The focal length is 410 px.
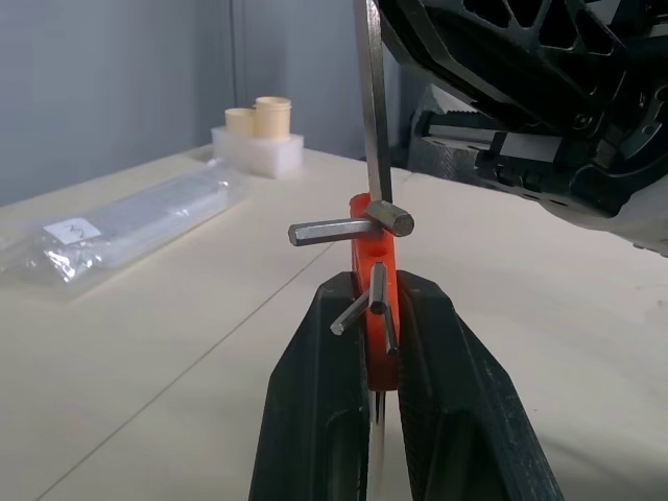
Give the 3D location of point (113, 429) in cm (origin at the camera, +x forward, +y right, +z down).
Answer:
(25.2, -13.8, 11.0)

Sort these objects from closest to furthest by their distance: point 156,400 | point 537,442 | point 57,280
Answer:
point 537,442, point 156,400, point 57,280

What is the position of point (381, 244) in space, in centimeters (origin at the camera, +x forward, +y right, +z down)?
(8.5, 1.0, -0.2)

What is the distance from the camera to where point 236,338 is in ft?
1.08

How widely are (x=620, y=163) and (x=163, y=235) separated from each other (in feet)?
1.40

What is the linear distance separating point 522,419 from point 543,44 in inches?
2.82

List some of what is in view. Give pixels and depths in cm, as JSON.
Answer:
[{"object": "block", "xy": [367, 276], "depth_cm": 8.2}]

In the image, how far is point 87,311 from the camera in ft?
1.12

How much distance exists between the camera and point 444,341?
6.8 cm

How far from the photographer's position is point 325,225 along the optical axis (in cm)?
8.3

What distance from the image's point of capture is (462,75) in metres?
0.08

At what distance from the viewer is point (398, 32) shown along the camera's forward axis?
7.6 centimetres

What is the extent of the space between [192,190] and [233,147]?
18.9cm

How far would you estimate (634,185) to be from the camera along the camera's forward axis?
0.11 metres

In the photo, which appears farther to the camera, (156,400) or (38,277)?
(38,277)

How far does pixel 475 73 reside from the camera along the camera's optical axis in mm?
81

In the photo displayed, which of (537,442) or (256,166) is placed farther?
(256,166)

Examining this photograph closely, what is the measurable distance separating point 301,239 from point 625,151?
89 mm
